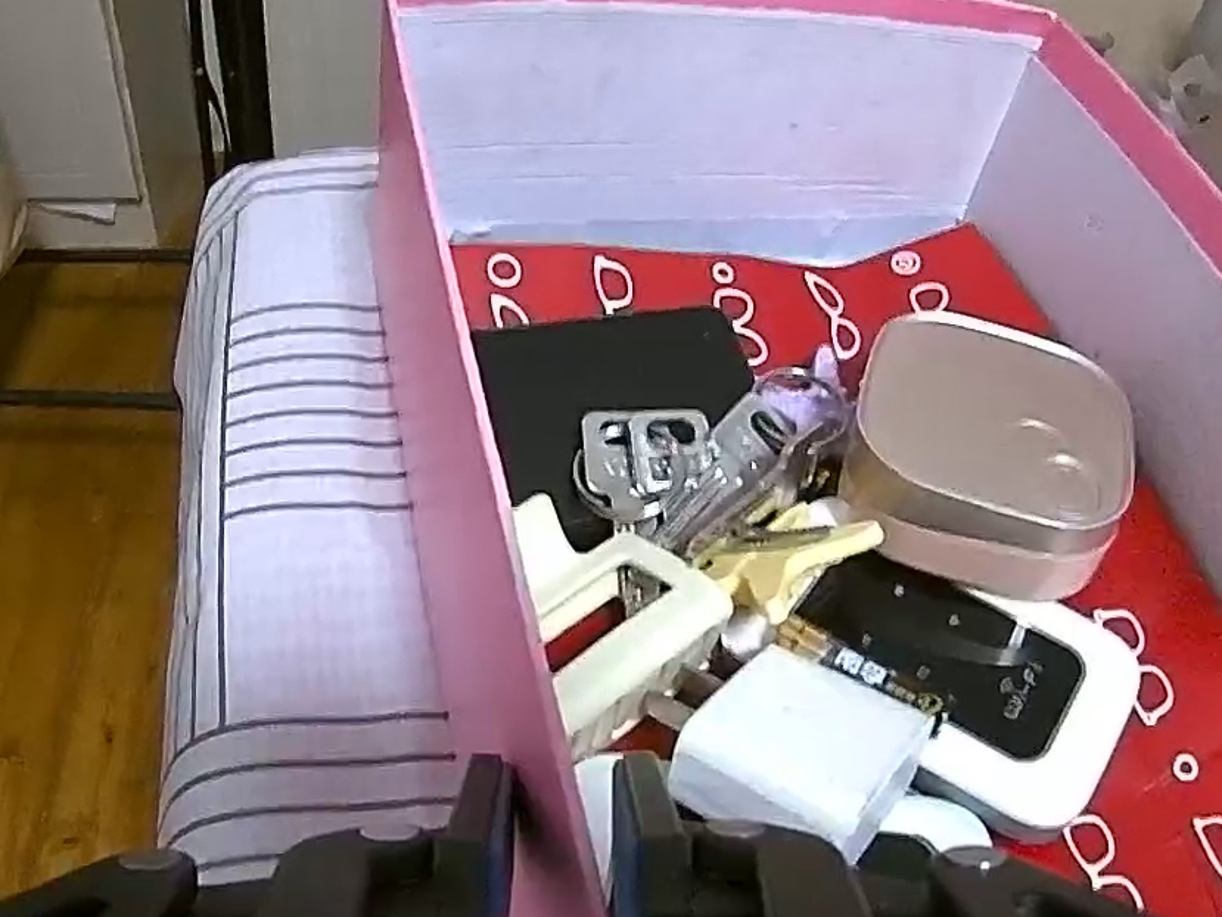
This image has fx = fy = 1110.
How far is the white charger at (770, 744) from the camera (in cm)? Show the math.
Real span ≈ 4.5 cm
Edges: (696, 710), (897, 802)
Span in pixels = √((897 − 696)² + (802 − 710)²) = 221 px
Depth = focal length × real span / span in pixels = 1110 × 4.5 / 221 = 22.6 cm
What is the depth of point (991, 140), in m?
0.330
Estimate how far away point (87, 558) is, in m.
1.015
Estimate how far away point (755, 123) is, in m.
0.311
